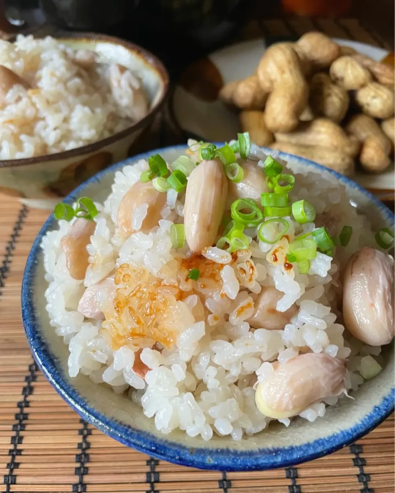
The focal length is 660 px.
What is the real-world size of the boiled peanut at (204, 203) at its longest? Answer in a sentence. At its longest, the boiled peanut at (204, 203) measures roughly 0.025 m.
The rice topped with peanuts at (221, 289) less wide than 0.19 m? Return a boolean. true
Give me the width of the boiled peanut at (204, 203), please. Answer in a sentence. From the image, the width of the boiled peanut at (204, 203) is estimated at 0.011 m.
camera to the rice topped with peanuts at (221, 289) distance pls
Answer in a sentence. The z-distance from the camera to the rice topped with peanuts at (221, 289) is 0.175 m.
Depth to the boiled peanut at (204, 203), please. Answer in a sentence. Looking through the camera, the boiled peanut at (204, 203) is about 0.175 m away.
